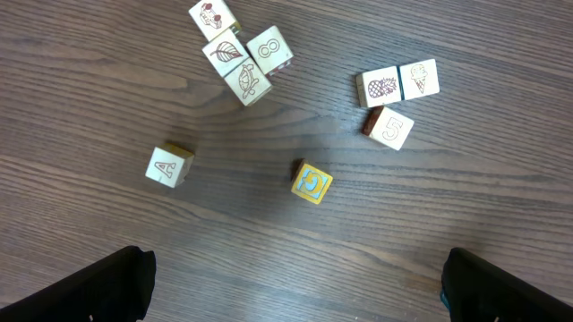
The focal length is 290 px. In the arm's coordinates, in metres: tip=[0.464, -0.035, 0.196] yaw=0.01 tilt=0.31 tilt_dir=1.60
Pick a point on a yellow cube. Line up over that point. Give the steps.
Yellow cube: pixel (313, 180)
Spot straight below the gripper: (288, 165)
Gap right in the picture ≈ 0.023 m
Gap up in the picture ≈ -0.008 m
Picture right, in the arm's axes = (cos(yaw), sin(yaw)) = (cos(0.01), sin(0.01)) = (1.000, 0.010)
Picture up, in the arm's axes = (-sin(yaw), cos(yaw)) = (-0.010, 1.000)
Move = gap right × picture right + gap up × picture up = 0.023 × (1.000, 0.010) + (-0.008) × (-0.010, 1.000) = (0.023, -0.008) m
New position = tip + move = (0.464, -0.035) + (0.023, -0.008) = (0.487, -0.043) m
Distance to move = √(0.023² + (-0.008)²) = 0.024 m
Lined up before moving (within 0.02 m)? 0.024 ≥ 0.02, so no
